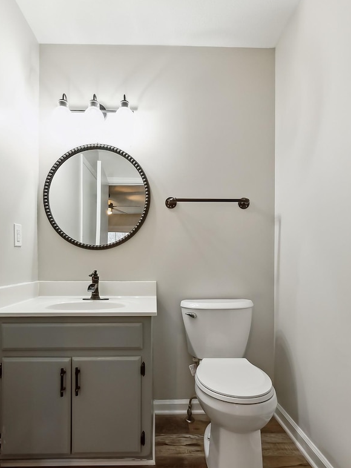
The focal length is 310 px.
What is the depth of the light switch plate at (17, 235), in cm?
167.8
